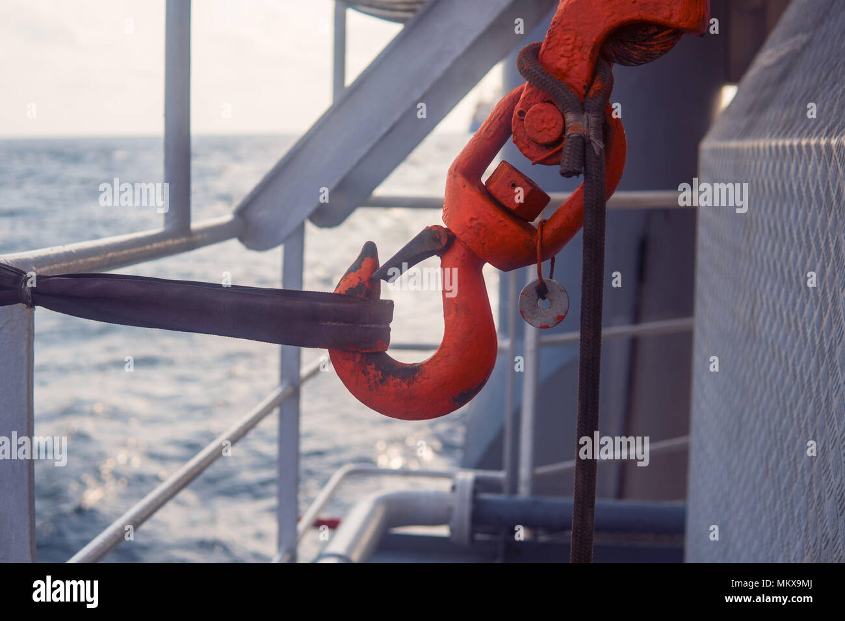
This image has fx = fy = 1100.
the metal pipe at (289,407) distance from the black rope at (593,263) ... 4.6 ft.
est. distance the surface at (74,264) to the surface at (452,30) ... 3.1 ft.
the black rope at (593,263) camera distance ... 3.9 ft.
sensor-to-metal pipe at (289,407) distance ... 8.1 ft.
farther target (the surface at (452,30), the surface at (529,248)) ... The surface at (452,30).
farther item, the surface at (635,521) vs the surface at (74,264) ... The surface at (635,521).
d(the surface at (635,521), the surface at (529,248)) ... 5.5 ft.
